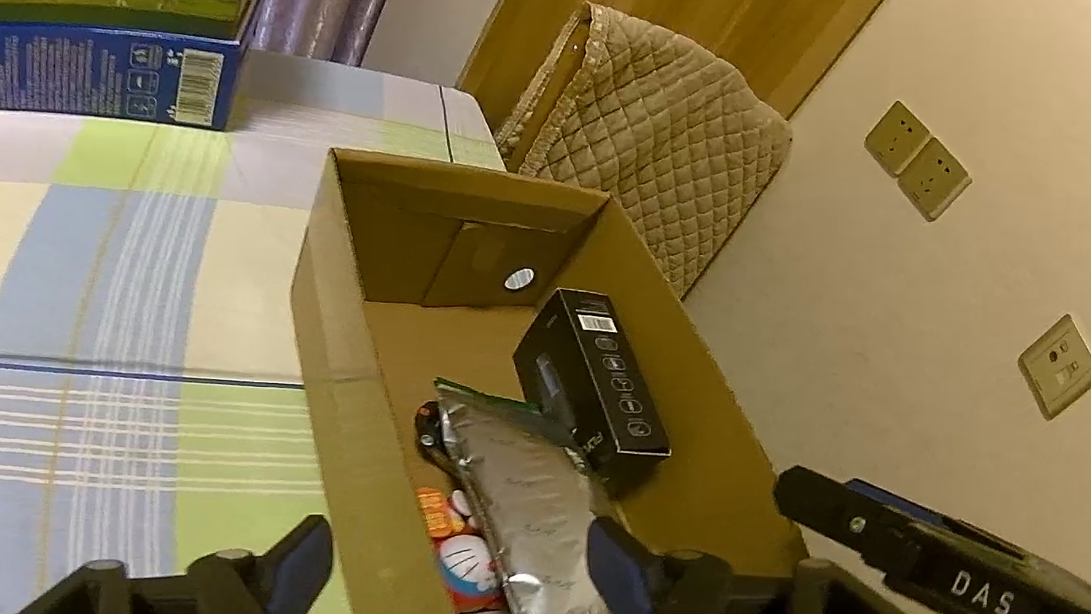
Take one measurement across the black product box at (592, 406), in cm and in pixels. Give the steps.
Physical span ≈ 13.9 cm
Opposite edges: (548, 300), (626, 488)
Span in pixels = √((626 - 548)² + (488 - 300)²) = 204 px
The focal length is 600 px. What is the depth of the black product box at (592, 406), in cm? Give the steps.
Depth = focal length × physical span / span in pixels = 600 × 13.9 / 204 = 40.9 cm
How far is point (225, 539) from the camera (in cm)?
30.1
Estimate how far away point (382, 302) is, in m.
0.437
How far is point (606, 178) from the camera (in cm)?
75.2
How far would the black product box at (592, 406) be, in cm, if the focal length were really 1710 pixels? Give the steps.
Depth = focal length × physical span / span in pixels = 1710 × 13.9 / 204 = 116.5 cm
